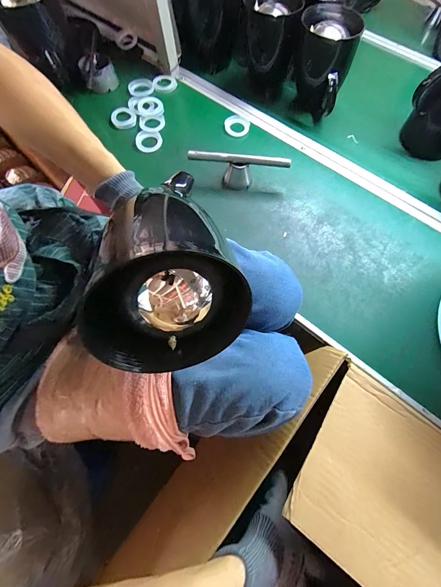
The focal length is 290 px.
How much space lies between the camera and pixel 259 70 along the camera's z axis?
0.676m

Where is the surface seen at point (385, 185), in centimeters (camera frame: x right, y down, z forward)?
(36.5, -24.0, 56.8)

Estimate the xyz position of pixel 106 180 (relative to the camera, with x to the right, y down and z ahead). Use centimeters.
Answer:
(-13.7, -14.6, 36.7)

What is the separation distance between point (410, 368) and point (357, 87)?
763 millimetres

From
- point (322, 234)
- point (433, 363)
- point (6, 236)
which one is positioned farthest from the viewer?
point (322, 234)

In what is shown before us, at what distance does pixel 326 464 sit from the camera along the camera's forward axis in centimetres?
38.7

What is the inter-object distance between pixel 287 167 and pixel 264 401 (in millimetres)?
425

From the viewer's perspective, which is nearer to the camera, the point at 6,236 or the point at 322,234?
the point at 6,236

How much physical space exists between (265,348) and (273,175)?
1.224 ft

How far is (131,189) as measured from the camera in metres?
0.370

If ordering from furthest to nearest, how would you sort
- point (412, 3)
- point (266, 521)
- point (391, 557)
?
1. point (412, 3)
2. point (266, 521)
3. point (391, 557)

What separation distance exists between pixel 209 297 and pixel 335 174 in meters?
0.484

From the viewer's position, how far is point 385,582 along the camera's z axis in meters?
0.345

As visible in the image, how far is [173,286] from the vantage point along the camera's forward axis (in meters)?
0.266

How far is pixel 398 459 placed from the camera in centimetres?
39.3

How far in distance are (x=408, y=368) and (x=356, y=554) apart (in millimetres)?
247

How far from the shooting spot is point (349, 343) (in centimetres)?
47.6

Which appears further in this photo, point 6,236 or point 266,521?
point 266,521

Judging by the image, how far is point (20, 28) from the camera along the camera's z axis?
22.56 inches

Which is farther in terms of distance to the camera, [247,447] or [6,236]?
[247,447]

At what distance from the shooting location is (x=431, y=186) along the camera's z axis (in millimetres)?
568

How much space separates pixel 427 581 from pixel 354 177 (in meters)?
0.626

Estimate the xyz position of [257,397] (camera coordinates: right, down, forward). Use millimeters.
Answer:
(45, 107, 332)
